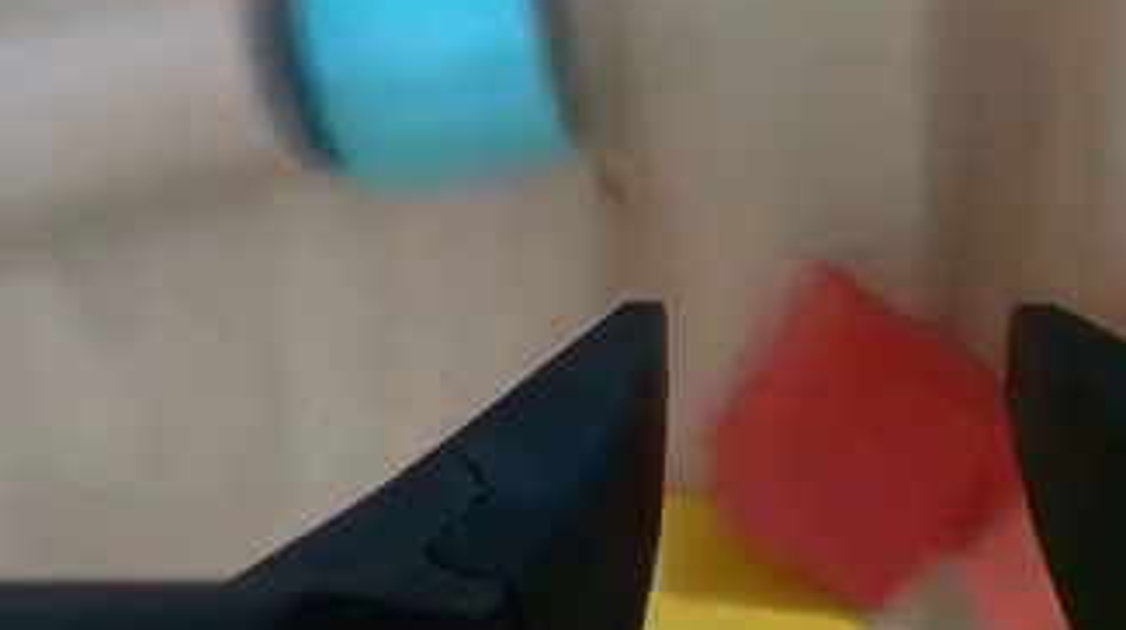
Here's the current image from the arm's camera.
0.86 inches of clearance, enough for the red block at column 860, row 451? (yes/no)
No
